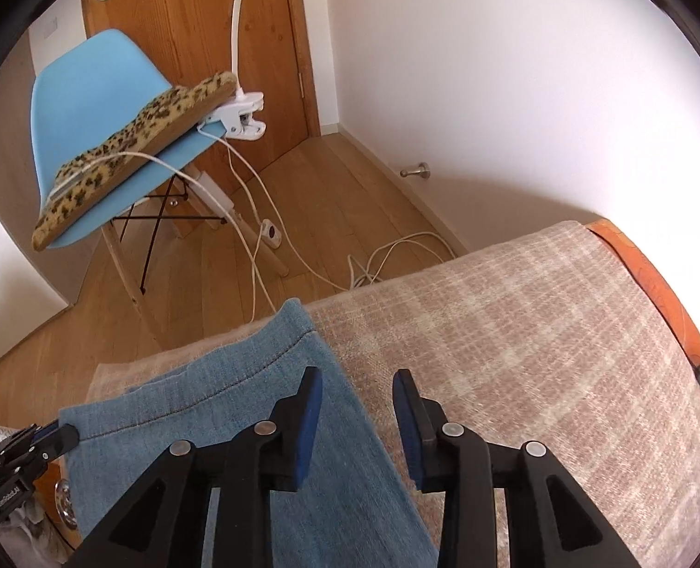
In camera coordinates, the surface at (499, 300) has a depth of nineteen centimetres.
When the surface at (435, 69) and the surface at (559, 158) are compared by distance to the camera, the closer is the surface at (559, 158).
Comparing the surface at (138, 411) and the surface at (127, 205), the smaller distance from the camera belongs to the surface at (138, 411).
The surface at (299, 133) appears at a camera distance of one hundred twenty-three centimetres.
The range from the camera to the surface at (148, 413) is fourteen centimetres.
